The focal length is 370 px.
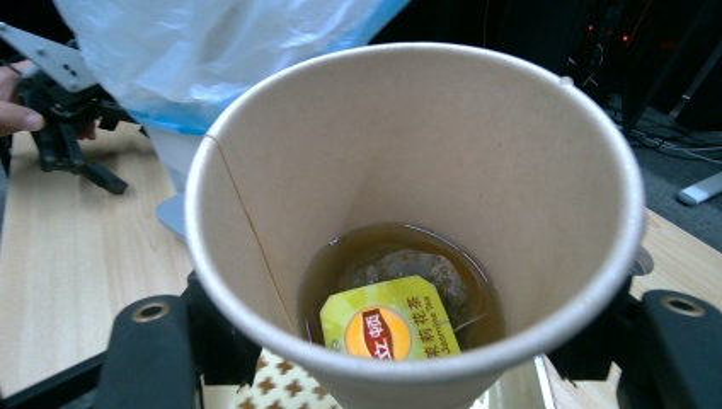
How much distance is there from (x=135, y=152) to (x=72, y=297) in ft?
0.689

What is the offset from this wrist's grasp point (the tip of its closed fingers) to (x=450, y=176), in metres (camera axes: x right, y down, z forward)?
(0.020, -0.015, 0.006)

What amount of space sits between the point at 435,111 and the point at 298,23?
14.5cm

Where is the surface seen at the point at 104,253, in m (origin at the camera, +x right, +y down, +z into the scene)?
(-0.240, 0.046, 0.345)

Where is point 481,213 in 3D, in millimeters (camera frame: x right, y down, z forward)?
(38, 3, 116)

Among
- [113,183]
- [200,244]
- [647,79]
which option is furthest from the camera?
[647,79]

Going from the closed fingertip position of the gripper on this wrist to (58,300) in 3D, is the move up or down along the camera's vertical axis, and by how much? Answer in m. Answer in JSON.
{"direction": "down", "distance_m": 0.075}

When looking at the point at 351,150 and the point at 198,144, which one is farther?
the point at 198,144

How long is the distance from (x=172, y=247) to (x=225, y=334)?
32.2 centimetres

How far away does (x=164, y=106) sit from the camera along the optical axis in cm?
24.6

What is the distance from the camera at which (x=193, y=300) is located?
0.230 feet

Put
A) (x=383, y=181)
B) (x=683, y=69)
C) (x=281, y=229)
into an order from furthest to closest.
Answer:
(x=683, y=69), (x=383, y=181), (x=281, y=229)

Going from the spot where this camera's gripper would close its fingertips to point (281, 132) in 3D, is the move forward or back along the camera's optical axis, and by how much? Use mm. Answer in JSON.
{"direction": "back", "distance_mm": 21}

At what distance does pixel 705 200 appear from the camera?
135.8 centimetres

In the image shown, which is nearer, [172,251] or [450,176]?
[450,176]

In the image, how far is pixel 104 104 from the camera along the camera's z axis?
0.410 m

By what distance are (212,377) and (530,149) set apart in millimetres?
86

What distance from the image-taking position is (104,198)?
15.70 inches

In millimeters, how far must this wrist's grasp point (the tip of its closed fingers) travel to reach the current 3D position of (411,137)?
28

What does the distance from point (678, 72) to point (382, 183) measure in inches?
89.86

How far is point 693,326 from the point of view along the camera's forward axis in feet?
0.192

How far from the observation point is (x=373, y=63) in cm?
9.3

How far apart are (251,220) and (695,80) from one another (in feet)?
7.617

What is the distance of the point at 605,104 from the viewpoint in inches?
74.56

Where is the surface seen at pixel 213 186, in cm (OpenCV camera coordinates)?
(-2.9, -0.3, 7.3)

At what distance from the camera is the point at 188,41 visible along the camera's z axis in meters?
0.207

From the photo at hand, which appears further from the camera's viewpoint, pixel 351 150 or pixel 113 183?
pixel 113 183
